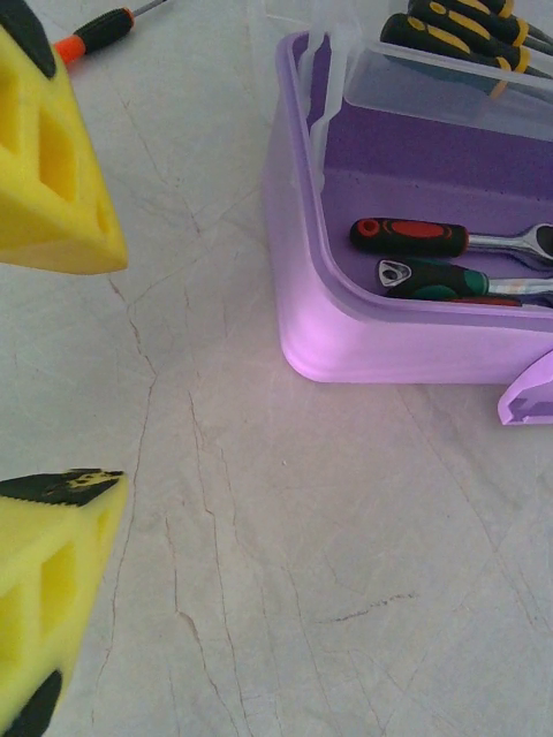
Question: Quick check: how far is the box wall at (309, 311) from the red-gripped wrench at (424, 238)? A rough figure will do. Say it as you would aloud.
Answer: Eleven centimetres

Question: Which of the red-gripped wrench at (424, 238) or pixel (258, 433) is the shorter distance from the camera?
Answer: Pixel (258, 433)

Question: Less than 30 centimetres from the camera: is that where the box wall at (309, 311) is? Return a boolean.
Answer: True

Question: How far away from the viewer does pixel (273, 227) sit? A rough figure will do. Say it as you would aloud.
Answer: Twenty-two centimetres

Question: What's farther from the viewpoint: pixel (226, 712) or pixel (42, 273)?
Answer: Pixel (42, 273)

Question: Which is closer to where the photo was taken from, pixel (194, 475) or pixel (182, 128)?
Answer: Pixel (194, 475)

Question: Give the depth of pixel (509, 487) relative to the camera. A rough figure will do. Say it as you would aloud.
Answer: Twenty-one centimetres

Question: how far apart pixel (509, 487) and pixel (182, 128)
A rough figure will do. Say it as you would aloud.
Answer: Twenty-six centimetres

